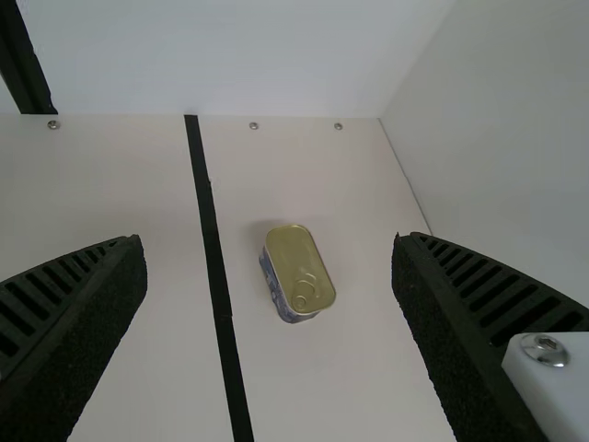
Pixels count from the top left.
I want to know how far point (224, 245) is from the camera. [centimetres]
roughly 42.7 cm
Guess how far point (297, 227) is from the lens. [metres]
roughly 0.409 m
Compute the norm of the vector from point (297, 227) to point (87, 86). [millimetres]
roughly 307 mm
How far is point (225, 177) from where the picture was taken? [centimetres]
roughly 47.8 cm
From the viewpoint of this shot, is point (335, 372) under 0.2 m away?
no
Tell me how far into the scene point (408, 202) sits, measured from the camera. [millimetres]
roughly 547 mm
